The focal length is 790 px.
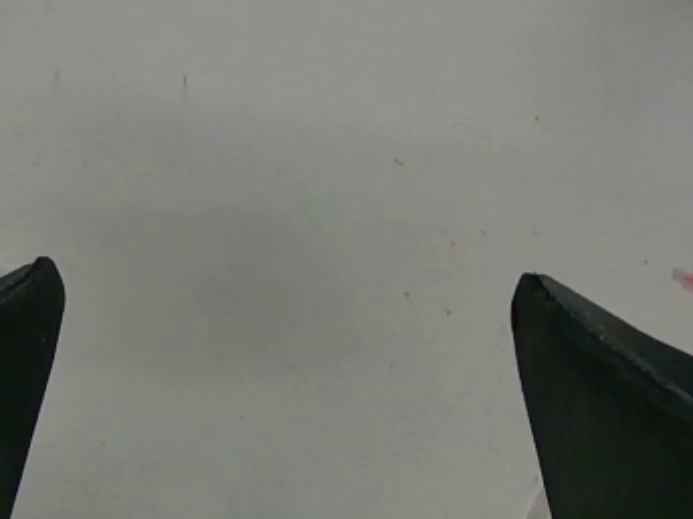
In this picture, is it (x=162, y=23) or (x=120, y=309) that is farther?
(x=162, y=23)

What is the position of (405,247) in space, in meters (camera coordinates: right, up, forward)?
(0.032, 0.007, 0.439)

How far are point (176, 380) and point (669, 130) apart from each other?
1.220 feet

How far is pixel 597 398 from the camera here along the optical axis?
0.110 meters

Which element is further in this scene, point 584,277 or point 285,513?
point 584,277

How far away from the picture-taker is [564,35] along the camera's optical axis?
0.521 m

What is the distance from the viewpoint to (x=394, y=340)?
1.397 ft

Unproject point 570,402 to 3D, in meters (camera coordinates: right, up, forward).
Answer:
(0.033, -0.021, 0.121)

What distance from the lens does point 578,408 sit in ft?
0.387

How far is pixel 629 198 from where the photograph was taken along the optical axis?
1.682 ft

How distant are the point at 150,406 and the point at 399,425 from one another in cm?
12.8

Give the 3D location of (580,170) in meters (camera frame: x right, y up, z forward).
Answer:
(0.148, 0.057, 0.502)

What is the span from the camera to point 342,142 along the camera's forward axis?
437 mm

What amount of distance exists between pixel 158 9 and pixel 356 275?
0.177 meters

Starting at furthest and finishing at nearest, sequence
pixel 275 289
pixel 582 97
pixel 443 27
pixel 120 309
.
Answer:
pixel 582 97, pixel 443 27, pixel 275 289, pixel 120 309

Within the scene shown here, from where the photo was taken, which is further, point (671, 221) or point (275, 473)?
point (671, 221)

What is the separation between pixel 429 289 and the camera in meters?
0.440

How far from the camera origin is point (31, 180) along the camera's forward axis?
367 mm

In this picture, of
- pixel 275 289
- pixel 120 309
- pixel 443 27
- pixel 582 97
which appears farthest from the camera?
pixel 582 97

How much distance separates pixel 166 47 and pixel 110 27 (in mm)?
30

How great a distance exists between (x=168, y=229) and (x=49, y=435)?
10.9 centimetres

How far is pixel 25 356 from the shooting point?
131mm

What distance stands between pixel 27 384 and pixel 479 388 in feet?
1.100
